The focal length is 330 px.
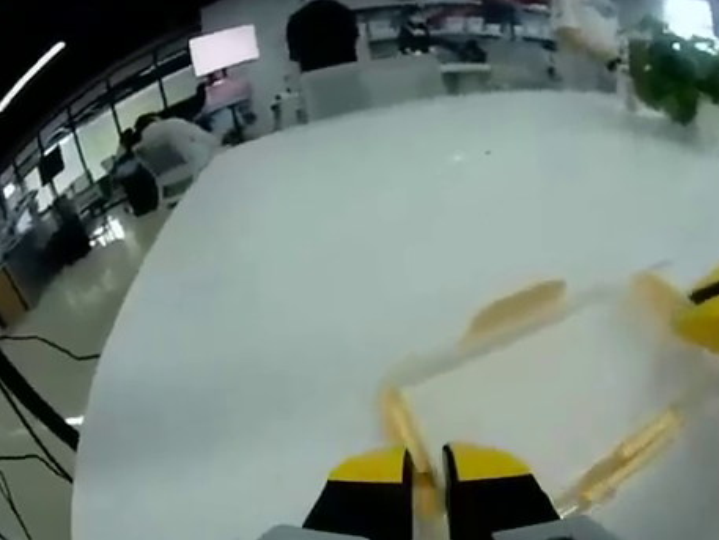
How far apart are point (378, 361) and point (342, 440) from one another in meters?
0.054

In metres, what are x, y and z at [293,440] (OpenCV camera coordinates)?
(-0.040, 0.091, 0.164)

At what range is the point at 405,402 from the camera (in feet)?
0.545

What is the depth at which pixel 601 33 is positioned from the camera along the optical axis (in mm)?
927

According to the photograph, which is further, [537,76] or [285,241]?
[537,76]

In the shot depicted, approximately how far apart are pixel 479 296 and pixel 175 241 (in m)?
0.433

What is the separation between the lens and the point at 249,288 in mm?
292

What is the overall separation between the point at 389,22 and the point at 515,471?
15.948 ft

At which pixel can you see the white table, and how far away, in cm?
(321, 274), 28.0 cm

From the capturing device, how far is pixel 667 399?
0.364ft

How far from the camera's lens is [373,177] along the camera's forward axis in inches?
17.22

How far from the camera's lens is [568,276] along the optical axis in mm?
209

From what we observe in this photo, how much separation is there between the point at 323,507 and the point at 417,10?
5034 mm

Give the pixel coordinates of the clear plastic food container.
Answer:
(548,391)

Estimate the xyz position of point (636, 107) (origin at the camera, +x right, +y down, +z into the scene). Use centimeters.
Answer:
(74.6, -48.8, 61.7)

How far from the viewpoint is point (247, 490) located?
0.144 m

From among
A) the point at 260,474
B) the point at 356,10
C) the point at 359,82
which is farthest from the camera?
the point at 356,10

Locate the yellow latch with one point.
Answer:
(401, 427)

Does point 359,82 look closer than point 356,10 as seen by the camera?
Yes

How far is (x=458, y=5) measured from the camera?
11.493 ft
